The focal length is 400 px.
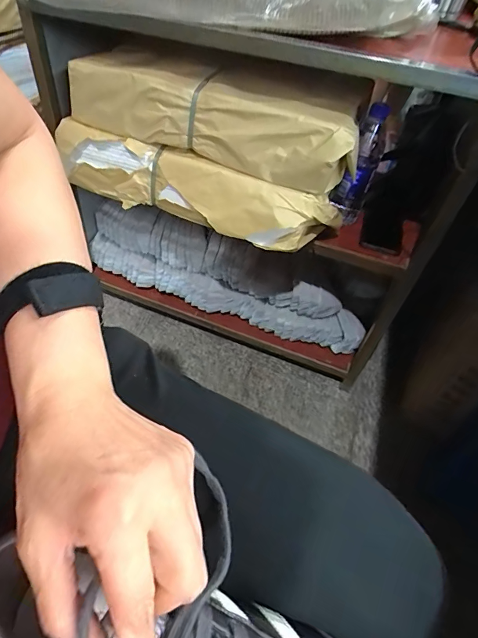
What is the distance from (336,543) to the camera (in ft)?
0.821

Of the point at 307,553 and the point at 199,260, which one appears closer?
the point at 307,553

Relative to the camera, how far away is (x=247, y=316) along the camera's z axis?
1064 mm

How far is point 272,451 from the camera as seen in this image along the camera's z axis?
0.276 meters

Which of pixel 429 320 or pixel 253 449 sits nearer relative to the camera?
pixel 253 449

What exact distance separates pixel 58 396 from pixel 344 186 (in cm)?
69.0

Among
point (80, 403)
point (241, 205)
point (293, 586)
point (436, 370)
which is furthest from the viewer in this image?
point (436, 370)

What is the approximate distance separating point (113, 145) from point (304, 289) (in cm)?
51.7

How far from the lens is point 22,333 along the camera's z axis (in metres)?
0.208

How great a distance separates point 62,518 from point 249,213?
605mm

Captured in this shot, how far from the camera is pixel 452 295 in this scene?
2.812 ft

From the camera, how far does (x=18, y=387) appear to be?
0.203 meters

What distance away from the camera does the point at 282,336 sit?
1041 millimetres

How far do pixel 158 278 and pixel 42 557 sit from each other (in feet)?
3.079

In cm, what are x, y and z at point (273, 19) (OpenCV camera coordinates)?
(4.8, -42.2, 54.0)

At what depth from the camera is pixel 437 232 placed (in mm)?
681

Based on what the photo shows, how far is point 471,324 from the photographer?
843mm

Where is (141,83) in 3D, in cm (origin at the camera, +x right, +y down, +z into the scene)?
(-16.9, -40.5, 65.0)

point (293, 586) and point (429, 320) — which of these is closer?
point (293, 586)

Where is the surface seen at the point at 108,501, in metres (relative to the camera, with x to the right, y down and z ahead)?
(-0.052, 0.072, 0.159)

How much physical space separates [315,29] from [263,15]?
0.078 meters

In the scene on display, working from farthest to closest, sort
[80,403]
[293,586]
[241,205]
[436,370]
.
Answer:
[436,370] > [241,205] > [293,586] > [80,403]

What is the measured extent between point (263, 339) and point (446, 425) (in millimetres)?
451
